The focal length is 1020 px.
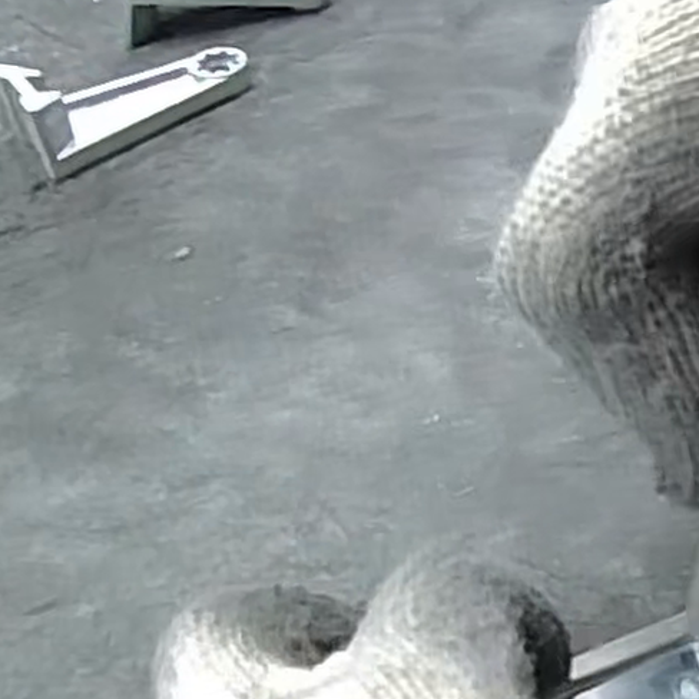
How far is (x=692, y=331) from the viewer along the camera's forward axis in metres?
0.163

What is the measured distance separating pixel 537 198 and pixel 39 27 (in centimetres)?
38.9

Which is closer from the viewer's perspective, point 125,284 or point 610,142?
point 610,142

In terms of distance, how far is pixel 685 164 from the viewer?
0.151 meters

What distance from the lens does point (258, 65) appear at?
44.2 cm

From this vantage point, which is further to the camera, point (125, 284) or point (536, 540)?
point (125, 284)

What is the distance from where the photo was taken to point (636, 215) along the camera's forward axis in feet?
0.503

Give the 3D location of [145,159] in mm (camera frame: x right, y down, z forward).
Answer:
(-79, -74, 400)

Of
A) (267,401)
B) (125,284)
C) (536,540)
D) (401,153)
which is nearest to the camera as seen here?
(536,540)

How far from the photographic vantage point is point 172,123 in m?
0.411

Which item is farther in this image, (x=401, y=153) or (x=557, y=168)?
(x=401, y=153)

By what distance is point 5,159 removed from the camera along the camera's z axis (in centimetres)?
40.7

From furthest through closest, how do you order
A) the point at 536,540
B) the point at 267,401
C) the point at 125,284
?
the point at 125,284
the point at 267,401
the point at 536,540

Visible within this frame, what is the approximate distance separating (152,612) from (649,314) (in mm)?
147

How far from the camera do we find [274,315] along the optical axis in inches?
12.81

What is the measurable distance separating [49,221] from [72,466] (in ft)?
0.393

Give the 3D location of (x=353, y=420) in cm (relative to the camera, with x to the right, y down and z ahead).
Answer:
(0.1, 1.9, 29.1)

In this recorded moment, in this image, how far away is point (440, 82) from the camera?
0.420 meters

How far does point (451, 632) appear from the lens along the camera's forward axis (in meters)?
0.163

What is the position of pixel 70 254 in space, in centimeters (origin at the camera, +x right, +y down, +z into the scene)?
(-9.5, -3.3, 36.0)

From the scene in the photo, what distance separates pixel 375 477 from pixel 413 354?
46 millimetres

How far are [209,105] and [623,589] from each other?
10.40 inches

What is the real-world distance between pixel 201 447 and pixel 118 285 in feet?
0.263
